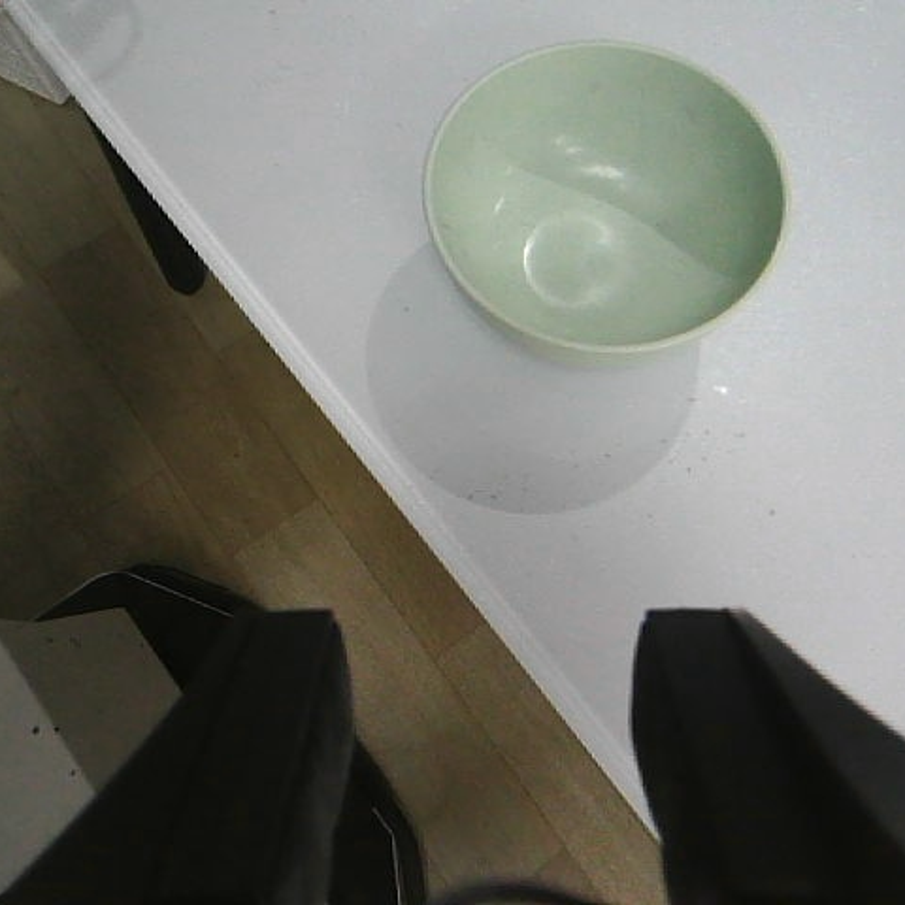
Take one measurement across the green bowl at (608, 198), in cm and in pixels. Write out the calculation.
Real span ~ 13.1 cm
Opposite edges: (425, 198), (783, 198)
Apparent span = 783 - 425 = 358 px
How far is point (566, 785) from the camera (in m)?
1.07
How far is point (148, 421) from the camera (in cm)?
122.0
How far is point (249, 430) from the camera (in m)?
1.22
